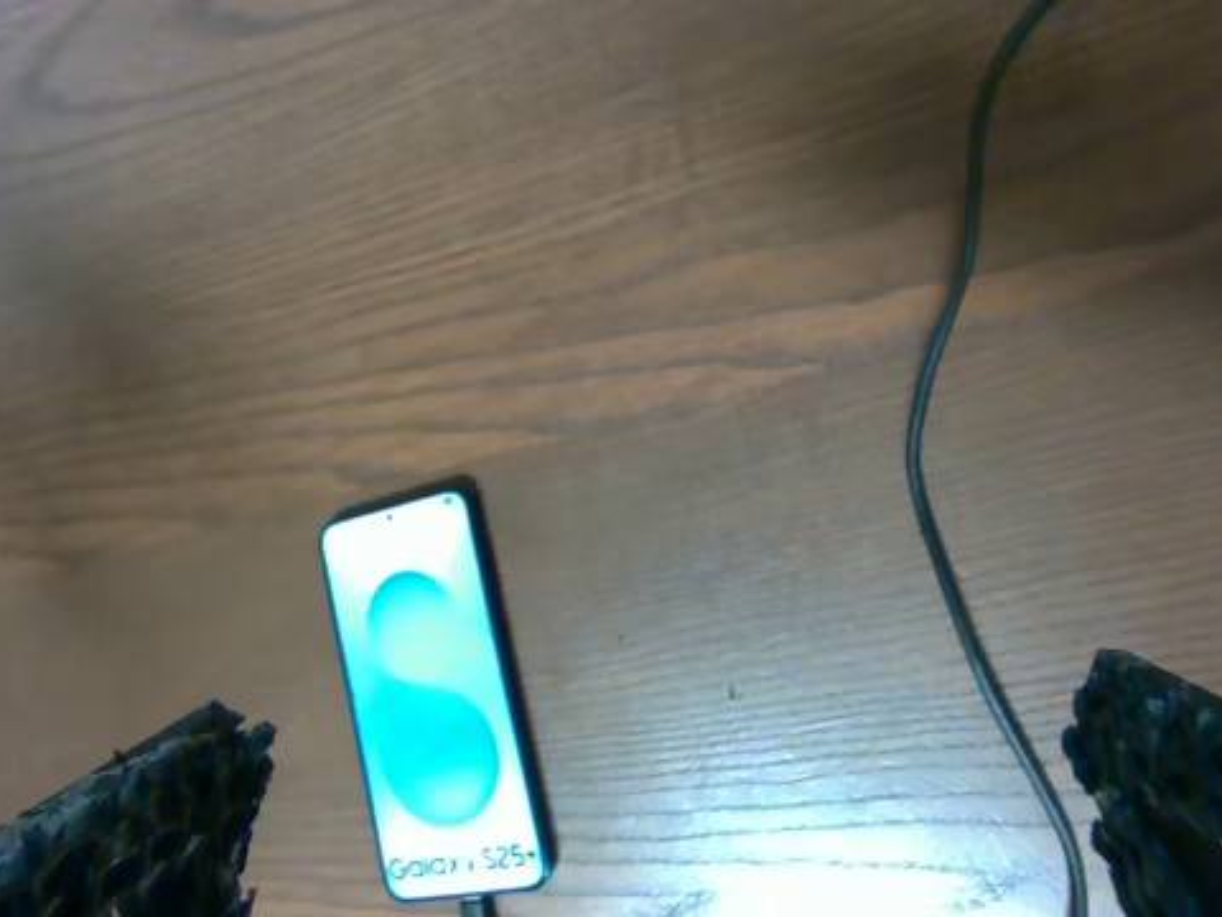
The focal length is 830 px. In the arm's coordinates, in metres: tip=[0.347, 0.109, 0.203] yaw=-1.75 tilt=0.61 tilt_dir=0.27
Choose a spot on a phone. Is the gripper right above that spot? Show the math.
Phone: pixel (416, 597)
Going straight down, the gripper lands at: (809, 618)
Error right in the image ≈ -0.155 m
Error up in the image ≈ 0.004 m
Image right, in the arm's axes = (cos(yaw), sin(yaw)) = (cos(-1.75), sin(-1.75)) = (-0.178, -0.984)
Image up, in the arm's axes = (-sin(yaw), cos(yaw)) = (0.984, -0.178)
Move = error right * image right + error up * image up = -0.155 * (-0.178, -0.984) + 0.004 * (0.984, -0.178) = (0.032, 0.152) m
Goal = tip + move = (0.347, 0.109) + (0.032, 0.152) = (0.379, 0.261) m
Length of the move = sqrt(0.032^2 + 0.152^2) = 0.155 m
Lined up (within 0.02 m)? 0.155 >= 0.02, so no
